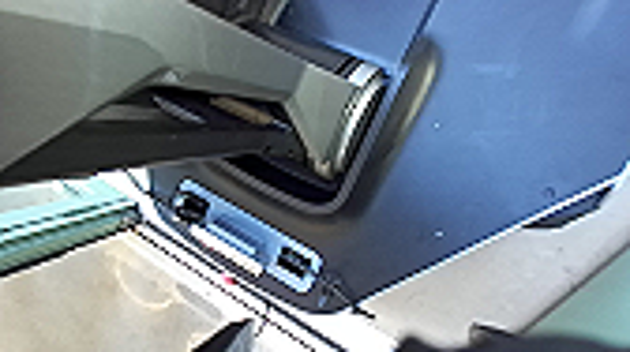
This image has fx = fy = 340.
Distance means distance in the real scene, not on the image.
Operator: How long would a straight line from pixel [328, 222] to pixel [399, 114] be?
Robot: roughly 6 in
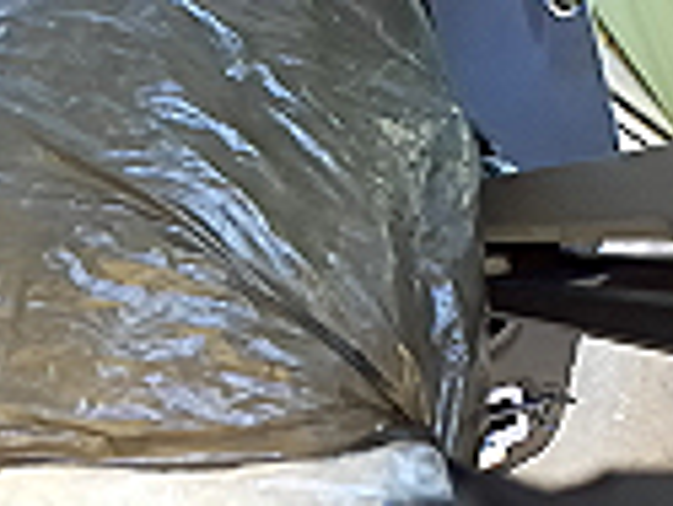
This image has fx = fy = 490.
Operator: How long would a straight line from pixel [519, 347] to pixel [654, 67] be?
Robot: roughly 34 in
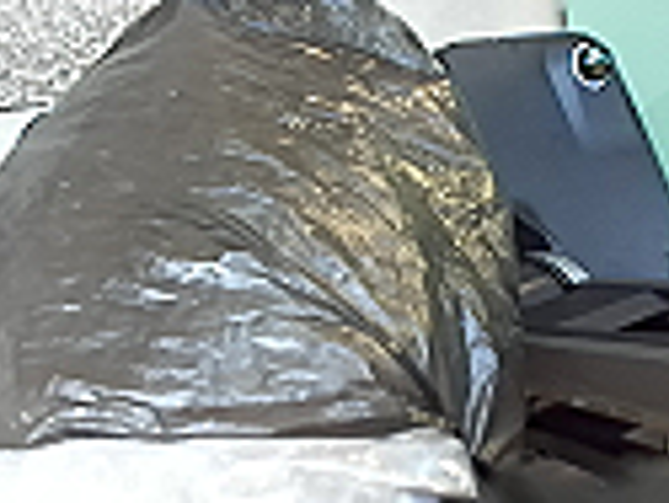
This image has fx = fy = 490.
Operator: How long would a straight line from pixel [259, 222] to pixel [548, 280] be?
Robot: roughly 11 in
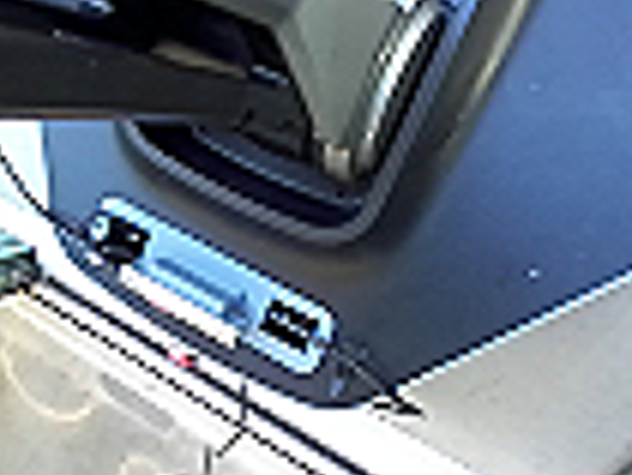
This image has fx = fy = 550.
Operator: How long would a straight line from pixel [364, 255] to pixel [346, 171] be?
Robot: roughly 3 in
